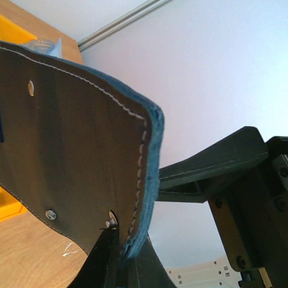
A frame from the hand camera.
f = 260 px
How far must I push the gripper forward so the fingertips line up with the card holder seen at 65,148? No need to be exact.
0.03m
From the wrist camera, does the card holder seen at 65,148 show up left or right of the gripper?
Left
